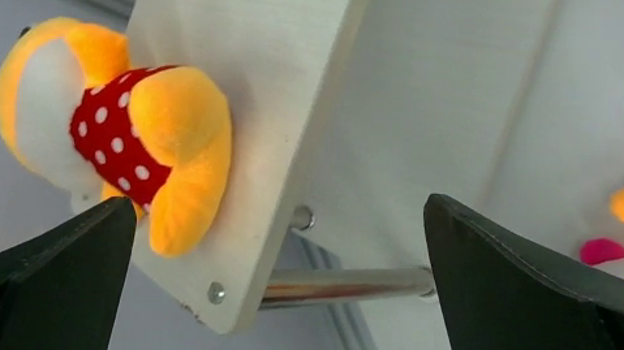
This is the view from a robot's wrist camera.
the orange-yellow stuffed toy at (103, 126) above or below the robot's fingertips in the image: above
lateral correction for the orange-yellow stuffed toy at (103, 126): left
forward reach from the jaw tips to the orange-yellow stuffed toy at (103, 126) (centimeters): 9.8
